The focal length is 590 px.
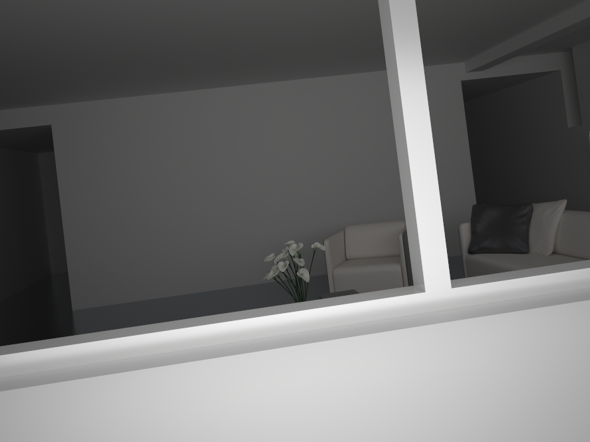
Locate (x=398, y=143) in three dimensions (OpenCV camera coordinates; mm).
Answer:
(321, -240, 1797)

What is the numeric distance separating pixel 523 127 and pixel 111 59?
6.45 m

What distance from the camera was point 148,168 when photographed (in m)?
7.18

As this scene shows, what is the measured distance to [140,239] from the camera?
7.23 m

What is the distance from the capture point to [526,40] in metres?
5.98

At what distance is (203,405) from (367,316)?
68 cm

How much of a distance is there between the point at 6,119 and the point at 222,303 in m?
3.44

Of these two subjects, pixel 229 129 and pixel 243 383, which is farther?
pixel 229 129

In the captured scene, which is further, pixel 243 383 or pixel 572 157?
pixel 572 157

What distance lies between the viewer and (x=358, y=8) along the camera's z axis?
4284mm

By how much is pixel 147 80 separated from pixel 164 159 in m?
1.29

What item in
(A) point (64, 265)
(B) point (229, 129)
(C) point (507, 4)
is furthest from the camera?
(A) point (64, 265)

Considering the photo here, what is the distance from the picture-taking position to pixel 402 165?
1.79 meters

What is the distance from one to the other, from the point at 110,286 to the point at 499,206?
4608mm

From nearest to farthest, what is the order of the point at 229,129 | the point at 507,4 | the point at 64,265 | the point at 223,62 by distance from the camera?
the point at 507,4 < the point at 223,62 < the point at 229,129 < the point at 64,265

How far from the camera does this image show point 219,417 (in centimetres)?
203

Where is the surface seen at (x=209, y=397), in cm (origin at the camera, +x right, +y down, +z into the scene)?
(-29, 58, 202)

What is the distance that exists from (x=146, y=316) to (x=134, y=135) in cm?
223

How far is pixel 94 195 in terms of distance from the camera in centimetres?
713

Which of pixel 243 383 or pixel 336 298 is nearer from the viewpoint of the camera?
pixel 336 298

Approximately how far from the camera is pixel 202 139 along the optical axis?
7.23 meters

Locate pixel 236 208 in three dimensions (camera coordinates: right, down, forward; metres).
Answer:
(-0.73, -0.16, 7.33)

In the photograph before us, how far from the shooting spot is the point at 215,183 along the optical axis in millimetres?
7284
